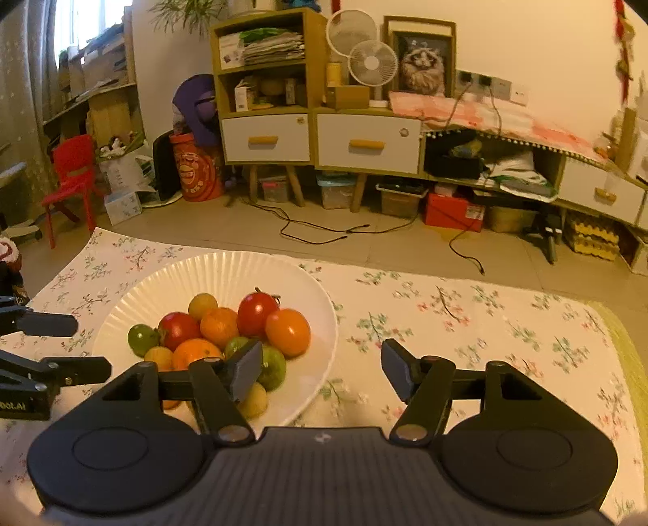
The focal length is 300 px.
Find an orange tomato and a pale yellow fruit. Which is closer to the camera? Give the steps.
Orange tomato: at (286, 327), depth ~ 21.2 cm
Pale yellow fruit: at (203, 302), depth ~ 25.5 cm
Comparison: 21.2 < 25.5
Answer: orange tomato
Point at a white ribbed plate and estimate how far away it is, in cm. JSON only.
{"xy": [223, 274], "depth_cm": 29.3}
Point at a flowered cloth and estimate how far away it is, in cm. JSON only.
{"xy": [554, 338], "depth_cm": 23.3}
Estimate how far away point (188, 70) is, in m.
1.180
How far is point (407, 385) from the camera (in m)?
0.093
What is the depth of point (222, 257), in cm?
30.0
